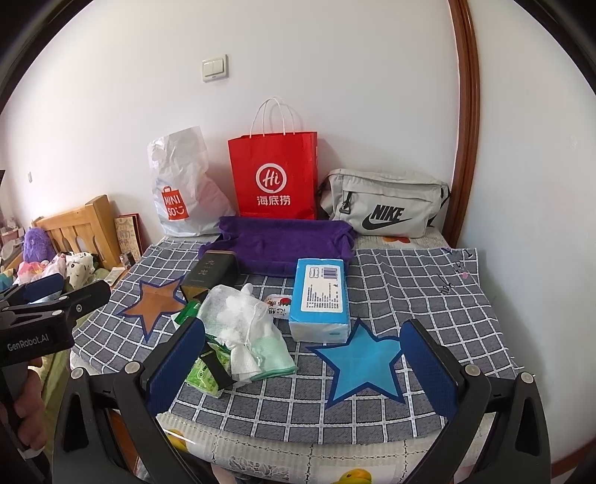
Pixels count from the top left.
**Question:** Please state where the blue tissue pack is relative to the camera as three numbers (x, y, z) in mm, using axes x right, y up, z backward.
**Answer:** 25, -90, -339

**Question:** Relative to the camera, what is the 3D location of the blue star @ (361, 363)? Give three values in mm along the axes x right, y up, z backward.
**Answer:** 89, -169, -314

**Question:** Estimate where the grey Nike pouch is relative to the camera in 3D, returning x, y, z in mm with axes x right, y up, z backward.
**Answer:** 207, 133, -586

